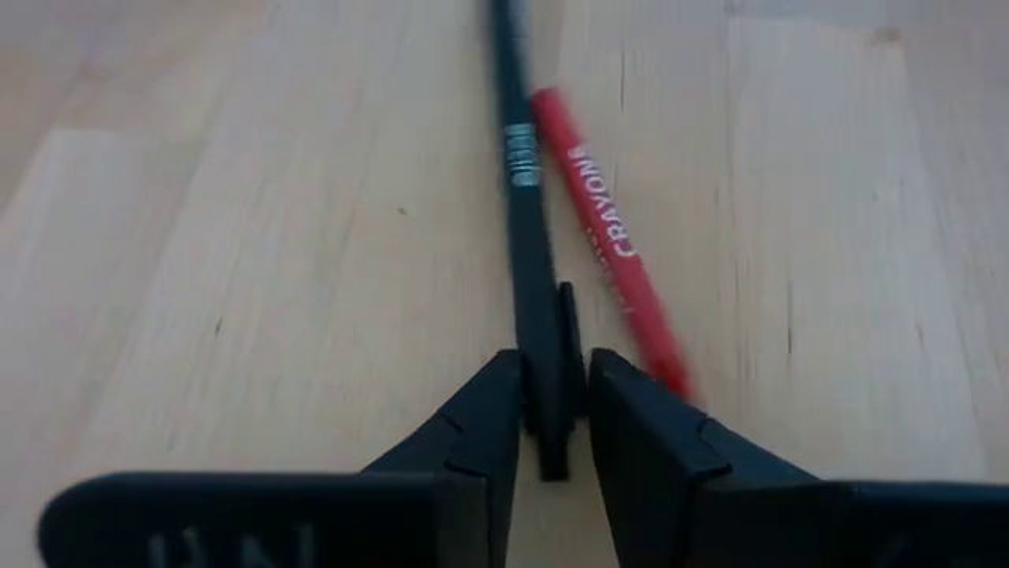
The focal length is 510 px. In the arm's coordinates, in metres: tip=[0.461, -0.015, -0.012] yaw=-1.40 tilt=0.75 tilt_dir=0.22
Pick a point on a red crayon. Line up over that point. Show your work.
Red crayon: pixel (607, 237)
Where the gripper would land: (556, 378)
Error right in the picture ≈ 0.011 m
Error up in the picture ≈ 0.027 m
Picture right, in the arm's axes = (cos(yaw), sin(yaw)) = (cos(-1.40), sin(-1.40)) = (0.170, -0.985)
Picture up, in the arm's axes = (-sin(yaw), cos(yaw)) = (0.985, 0.170)
Move = error right × picture right + error up × picture up = 0.011 × (0.170, -0.985) + 0.027 × (0.985, 0.170) = (0.028, -0.006) m
Target = tip + move = (0.461, -0.015) + (0.028, -0.006) = (0.489, -0.021) m
Length of the move = √(0.028² + (-0.006)²) = 0.029 m
Lined up already (within 0.02 m)? 0.029 ≥ 0.02, so no
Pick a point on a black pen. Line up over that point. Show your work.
Black pen: pixel (528, 269)
Where the gripper would land: (556, 378)
Error right in the picture ≈ -0.006 m
Error up in the picture ≈ 0.019 m
Picture right, in the arm's axes = (cos(yaw), sin(yaw)) = (cos(-1.40), sin(-1.40)) = (0.170, -0.985)
Picture up, in the arm's axes = (-sin(yaw), cos(yaw)) = (0.985, 0.170)
Move = error right × picture right + error up × picture up = -0.006 × (0.170, -0.985) + 0.019 × (0.985, 0.170) = (0.018, 0.009) m
Target = tip + move = (0.461, -0.015) + (0.018, 0.009) = (0.479, -0.006) m
Length of the move = √(0.018² + 0.009²) = 0.02012 m
Lined up already (within 0.02 m)? 0.02012 ≥ 0.02, so no
